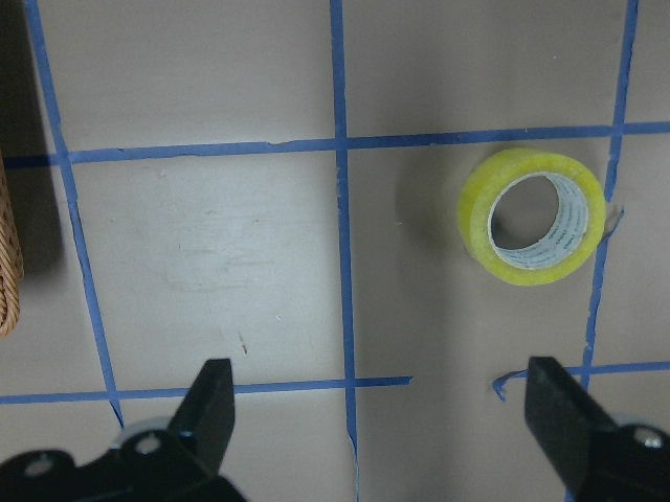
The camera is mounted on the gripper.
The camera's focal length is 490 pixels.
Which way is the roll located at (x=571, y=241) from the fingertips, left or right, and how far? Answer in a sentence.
Taken left-right from the claw, the roll is located 17.6 centimetres right.
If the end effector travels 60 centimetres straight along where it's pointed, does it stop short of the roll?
no
